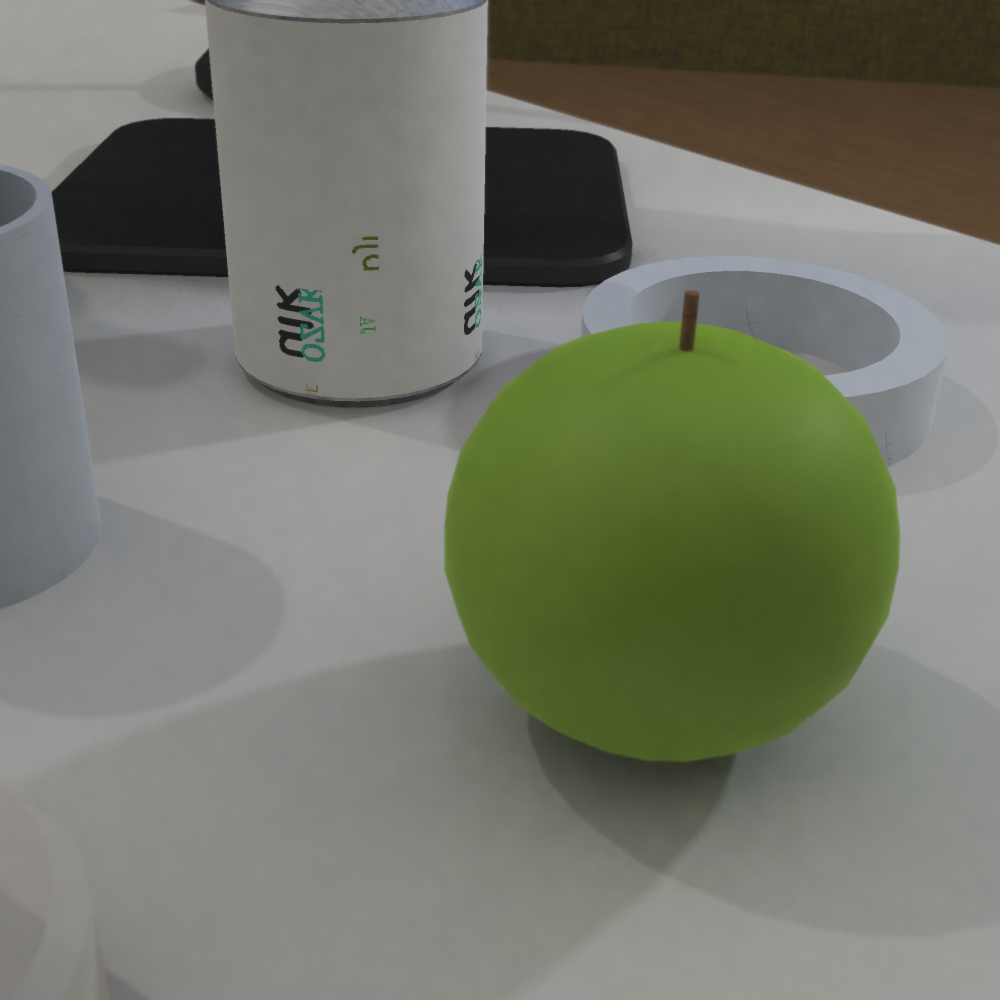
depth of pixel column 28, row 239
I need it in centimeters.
26.7
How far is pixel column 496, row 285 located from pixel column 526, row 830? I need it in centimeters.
26.1
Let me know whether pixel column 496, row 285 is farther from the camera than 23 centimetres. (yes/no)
Yes
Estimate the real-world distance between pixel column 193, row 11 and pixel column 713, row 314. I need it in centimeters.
57.4
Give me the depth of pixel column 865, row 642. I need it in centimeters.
22.8
